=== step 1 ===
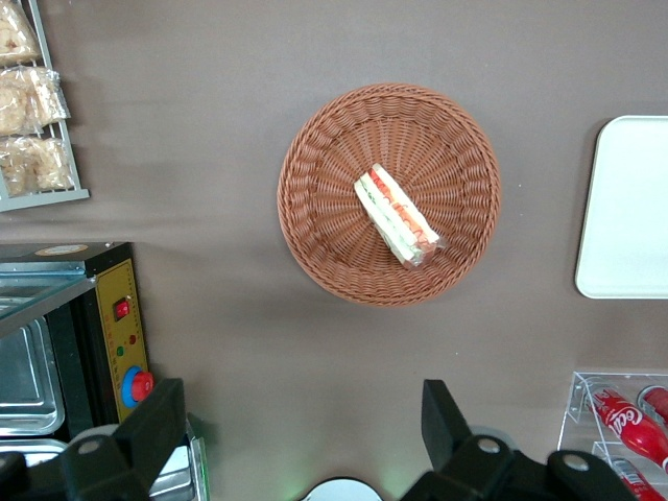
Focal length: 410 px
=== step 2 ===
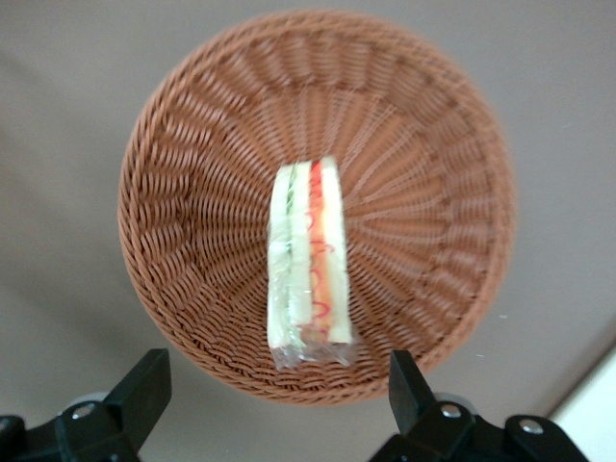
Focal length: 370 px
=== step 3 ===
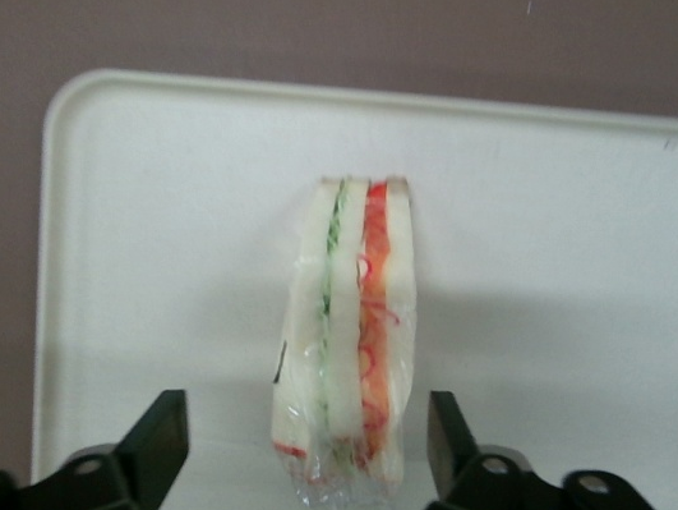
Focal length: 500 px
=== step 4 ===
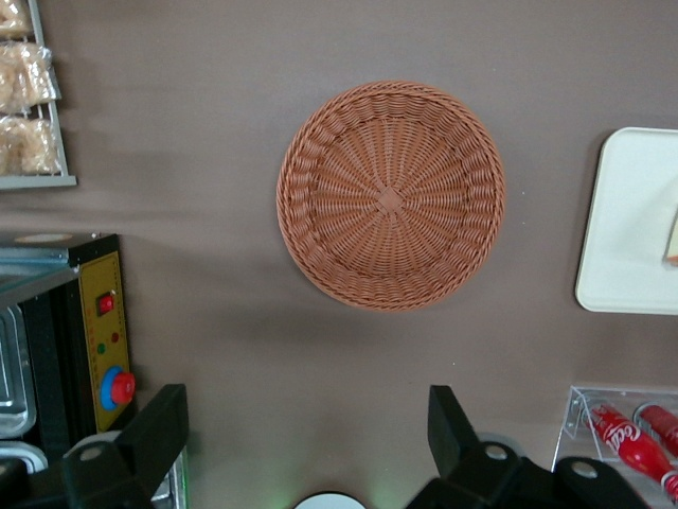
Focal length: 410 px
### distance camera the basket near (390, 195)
56.7 cm

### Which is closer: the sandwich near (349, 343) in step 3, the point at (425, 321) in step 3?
the sandwich near (349, 343) in step 3

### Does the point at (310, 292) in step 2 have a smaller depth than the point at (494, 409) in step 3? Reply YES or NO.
YES

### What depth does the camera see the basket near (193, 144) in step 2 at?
29.7 cm

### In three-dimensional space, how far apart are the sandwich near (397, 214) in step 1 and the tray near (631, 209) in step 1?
36.7 cm

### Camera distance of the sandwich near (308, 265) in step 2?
23.1 cm

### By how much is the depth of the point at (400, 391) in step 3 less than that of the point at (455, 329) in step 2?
9.2 cm

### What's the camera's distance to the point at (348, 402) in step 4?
64.8 cm

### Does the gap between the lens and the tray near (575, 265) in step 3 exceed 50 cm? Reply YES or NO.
NO

